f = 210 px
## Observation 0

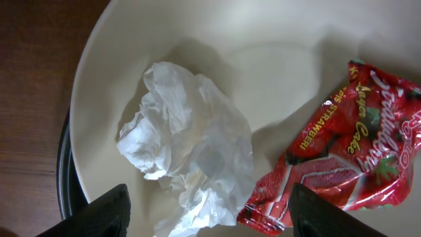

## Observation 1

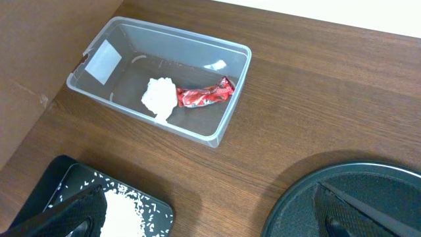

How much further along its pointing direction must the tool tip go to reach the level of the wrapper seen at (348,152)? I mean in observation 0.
23 mm.
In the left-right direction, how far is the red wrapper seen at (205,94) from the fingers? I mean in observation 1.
Left by 12 mm.
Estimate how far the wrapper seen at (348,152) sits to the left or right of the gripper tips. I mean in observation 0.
Right by 74 mm.
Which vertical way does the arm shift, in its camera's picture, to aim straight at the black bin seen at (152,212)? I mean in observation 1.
Down.
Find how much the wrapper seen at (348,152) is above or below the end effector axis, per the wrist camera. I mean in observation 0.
Up by 7 mm.
